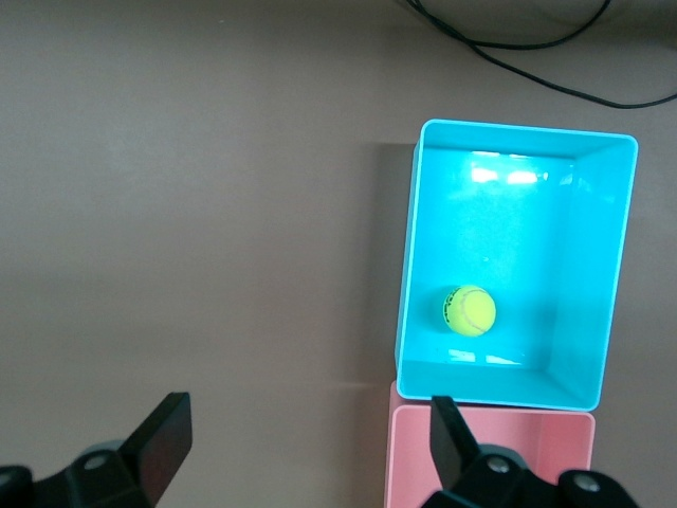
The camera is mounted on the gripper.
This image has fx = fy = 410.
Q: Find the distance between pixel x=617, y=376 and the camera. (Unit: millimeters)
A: 580
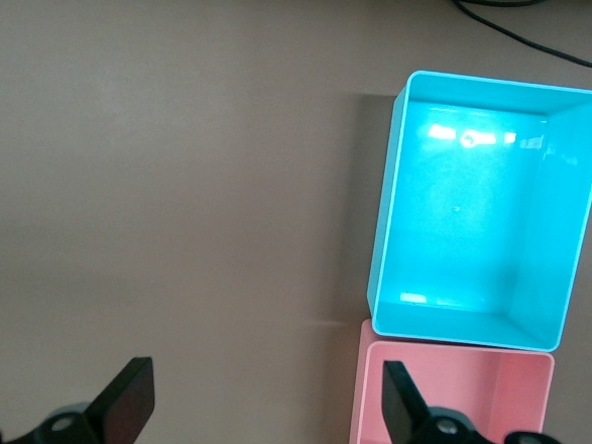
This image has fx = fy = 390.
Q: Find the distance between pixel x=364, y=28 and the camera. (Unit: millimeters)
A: 540
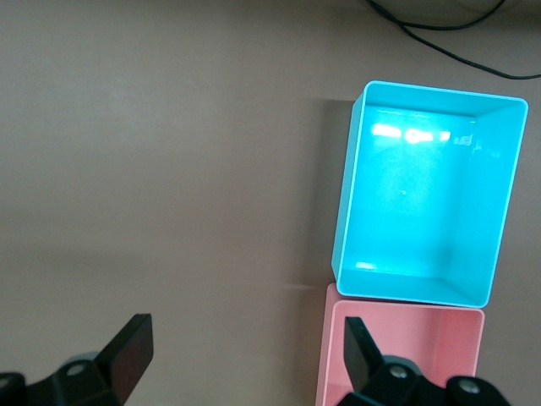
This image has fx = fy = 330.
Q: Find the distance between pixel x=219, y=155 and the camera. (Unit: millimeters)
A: 576
